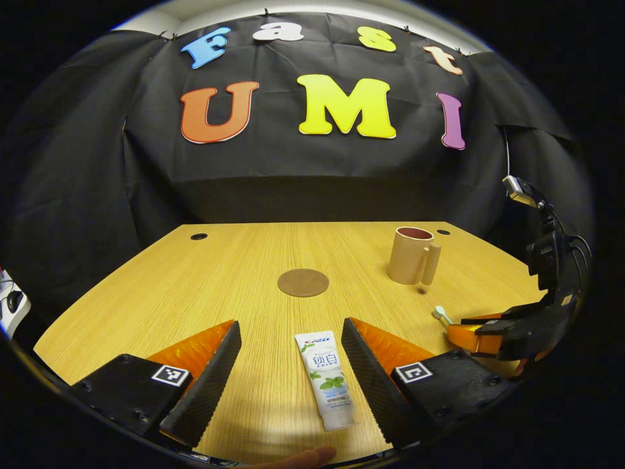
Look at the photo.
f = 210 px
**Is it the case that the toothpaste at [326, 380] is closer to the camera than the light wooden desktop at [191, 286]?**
Yes

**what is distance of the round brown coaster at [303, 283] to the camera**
Around 34.3 cm

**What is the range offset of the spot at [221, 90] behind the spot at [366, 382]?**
Around 41.2 cm

